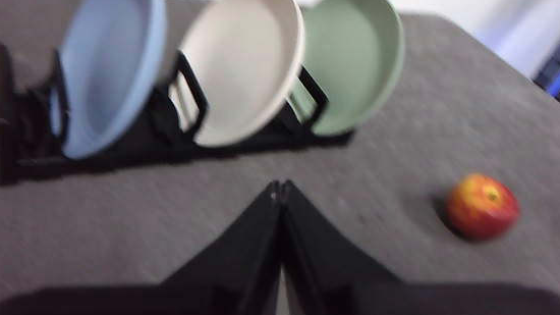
From the fingertips, the distance to the black plate rack at pixel <30, 153> comes to 38 cm.
